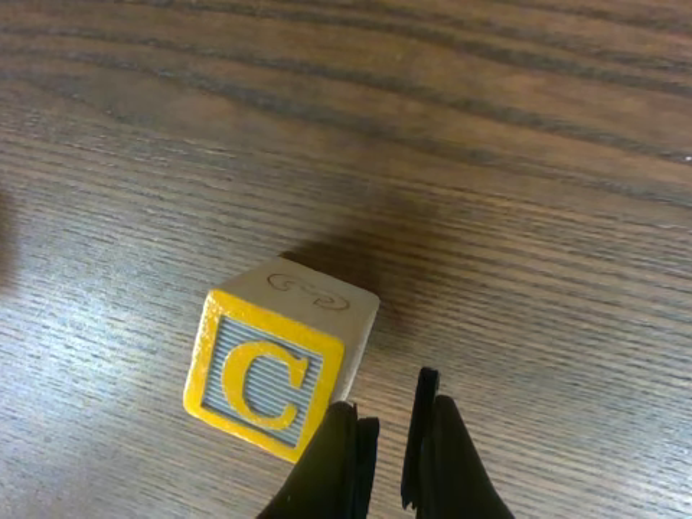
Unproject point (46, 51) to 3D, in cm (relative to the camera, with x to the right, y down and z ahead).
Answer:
(-7.8, -5.4, 12.3)

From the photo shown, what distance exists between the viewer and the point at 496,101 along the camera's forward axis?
0.316 feet

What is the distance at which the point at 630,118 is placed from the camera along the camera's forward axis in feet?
0.30

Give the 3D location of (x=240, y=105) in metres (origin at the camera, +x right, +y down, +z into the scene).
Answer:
(-0.025, -0.037, 0.112)

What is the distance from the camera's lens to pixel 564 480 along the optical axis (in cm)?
11.1

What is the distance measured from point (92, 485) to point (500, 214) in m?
0.15

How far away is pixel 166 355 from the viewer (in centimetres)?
13.5

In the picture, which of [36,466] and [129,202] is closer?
[129,202]

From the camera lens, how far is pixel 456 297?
10.8 cm

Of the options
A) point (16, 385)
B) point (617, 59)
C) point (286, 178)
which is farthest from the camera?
point (16, 385)

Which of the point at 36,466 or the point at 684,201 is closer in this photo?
the point at 684,201

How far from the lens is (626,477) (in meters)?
0.11

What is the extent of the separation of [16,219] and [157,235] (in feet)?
0.16

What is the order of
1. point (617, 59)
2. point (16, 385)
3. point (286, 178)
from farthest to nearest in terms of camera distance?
point (16, 385) > point (286, 178) > point (617, 59)

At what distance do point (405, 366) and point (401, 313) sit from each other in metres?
0.01

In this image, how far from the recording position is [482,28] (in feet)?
0.31

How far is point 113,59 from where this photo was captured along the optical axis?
0.12 metres

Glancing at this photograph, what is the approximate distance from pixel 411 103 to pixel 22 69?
10.5 centimetres

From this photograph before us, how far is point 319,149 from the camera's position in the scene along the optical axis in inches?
4.30

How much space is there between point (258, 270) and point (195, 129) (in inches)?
1.57

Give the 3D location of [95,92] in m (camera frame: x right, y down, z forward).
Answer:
(-0.064, -0.043, 0.122)

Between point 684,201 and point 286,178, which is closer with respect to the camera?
point 684,201

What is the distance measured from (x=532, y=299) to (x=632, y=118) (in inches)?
1.65
